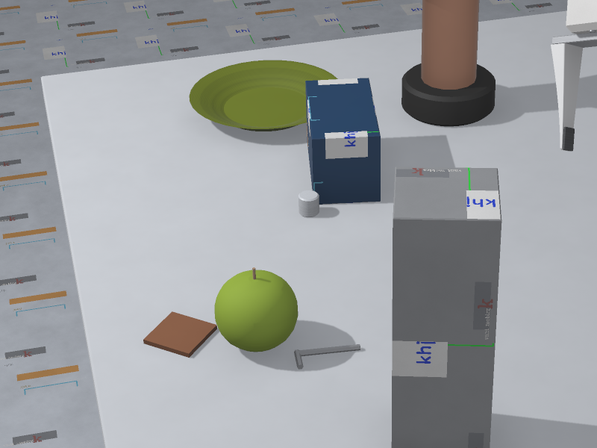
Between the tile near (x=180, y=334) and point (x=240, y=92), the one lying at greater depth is point (x=240, y=92).
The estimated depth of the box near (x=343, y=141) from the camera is 133 cm.
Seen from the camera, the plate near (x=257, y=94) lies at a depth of 157 cm.
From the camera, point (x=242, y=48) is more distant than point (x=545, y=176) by 234 cm.
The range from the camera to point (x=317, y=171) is 135 cm.
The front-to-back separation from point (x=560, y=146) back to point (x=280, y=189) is 32 cm.
